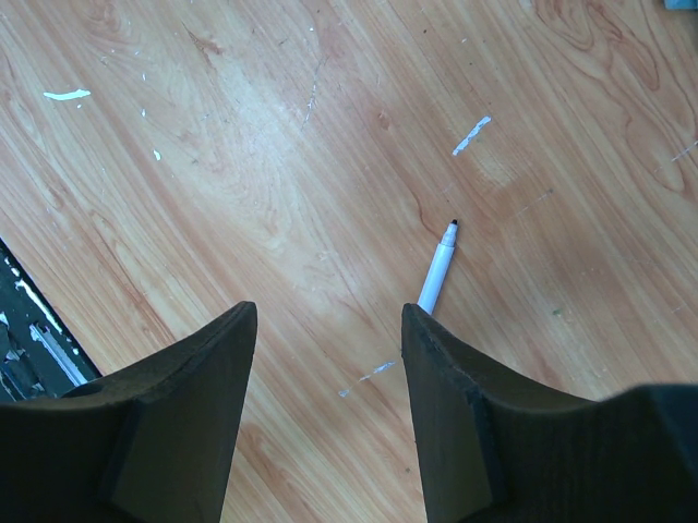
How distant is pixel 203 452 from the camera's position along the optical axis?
3.80 inches

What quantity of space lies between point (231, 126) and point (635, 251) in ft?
0.764

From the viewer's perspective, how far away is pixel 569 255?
22.7cm

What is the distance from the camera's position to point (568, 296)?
0.231 m

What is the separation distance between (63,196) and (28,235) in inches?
1.67

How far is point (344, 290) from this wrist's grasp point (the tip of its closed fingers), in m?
0.106

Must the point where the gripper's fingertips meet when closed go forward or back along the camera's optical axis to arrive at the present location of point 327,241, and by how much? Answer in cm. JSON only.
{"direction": "forward", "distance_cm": 10.2}

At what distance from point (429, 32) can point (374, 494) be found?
0.921ft

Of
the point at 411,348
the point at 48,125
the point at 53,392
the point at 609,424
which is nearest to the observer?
the point at 609,424

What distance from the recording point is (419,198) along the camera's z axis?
237mm

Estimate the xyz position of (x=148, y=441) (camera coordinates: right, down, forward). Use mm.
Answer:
(-33, 30, 70)

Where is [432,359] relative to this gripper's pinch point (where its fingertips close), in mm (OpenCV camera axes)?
(26, 4, -51)

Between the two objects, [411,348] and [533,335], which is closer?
[411,348]

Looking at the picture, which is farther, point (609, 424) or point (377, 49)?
point (377, 49)

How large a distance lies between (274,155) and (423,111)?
8.8cm

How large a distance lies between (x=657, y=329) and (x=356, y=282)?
0.165m

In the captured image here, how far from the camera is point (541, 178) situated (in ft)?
0.730

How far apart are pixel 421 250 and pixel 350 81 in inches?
3.99

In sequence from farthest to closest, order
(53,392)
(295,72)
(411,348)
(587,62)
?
(53,392), (295,72), (587,62), (411,348)

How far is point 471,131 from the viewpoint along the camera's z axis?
0.737 feet

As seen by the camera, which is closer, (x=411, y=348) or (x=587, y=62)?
(x=411, y=348)

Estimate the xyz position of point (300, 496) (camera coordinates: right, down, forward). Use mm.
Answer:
(-31, 163, 289)

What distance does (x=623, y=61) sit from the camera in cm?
20.5

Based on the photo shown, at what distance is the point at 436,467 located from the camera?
0.097 meters

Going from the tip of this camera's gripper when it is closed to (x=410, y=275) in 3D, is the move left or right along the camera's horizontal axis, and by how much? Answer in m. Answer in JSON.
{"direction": "right", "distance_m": 0.044}

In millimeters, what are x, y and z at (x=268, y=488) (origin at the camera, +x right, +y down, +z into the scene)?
(-54, 160, 293)

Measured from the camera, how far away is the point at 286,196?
25.1cm
